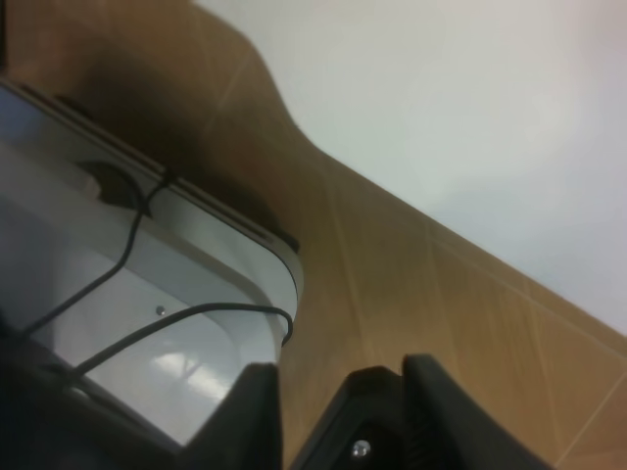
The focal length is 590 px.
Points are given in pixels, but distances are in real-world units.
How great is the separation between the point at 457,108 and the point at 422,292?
759mm

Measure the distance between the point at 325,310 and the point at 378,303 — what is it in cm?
9.5

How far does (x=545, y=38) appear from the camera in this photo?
26.5 cm

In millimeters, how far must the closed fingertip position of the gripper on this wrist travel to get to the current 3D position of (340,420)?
150

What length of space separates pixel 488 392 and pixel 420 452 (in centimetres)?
97.3

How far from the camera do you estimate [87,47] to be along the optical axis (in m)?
1.001

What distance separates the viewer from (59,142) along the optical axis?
0.699 m

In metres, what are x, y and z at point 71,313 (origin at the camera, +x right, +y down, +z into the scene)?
(-0.193, 0.060, 0.477)

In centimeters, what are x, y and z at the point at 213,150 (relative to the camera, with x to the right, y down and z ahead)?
(-16.8, -15.2, 101.1)

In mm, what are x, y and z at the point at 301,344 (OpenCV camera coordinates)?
(-19, 190, 1064)

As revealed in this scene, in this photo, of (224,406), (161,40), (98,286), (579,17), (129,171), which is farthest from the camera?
(161,40)

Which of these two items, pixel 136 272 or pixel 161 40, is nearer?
pixel 136 272

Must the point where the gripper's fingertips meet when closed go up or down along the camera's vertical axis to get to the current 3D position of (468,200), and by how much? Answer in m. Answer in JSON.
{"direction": "up", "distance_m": 0.049}

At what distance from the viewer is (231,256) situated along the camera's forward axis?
69.4 centimetres

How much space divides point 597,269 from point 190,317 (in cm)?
30.8

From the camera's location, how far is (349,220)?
1.001 meters

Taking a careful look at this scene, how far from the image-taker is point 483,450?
82 millimetres

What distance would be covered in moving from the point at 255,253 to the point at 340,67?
45.3 cm

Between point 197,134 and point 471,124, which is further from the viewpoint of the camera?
point 197,134

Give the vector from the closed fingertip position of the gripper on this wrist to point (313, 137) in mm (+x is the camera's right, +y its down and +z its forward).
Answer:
(-4, -78, 156)

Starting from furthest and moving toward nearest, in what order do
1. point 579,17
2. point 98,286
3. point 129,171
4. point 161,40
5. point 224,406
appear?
point 161,40 > point 129,171 > point 98,286 > point 579,17 > point 224,406

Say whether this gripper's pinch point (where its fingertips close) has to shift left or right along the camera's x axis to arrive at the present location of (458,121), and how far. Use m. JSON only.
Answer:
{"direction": "right", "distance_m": 0.063}

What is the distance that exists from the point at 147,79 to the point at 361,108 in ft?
2.667

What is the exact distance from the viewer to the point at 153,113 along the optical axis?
1.009 meters

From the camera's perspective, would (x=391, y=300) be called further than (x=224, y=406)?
Yes

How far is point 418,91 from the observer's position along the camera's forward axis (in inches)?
10.69

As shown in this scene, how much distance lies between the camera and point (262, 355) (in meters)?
0.505
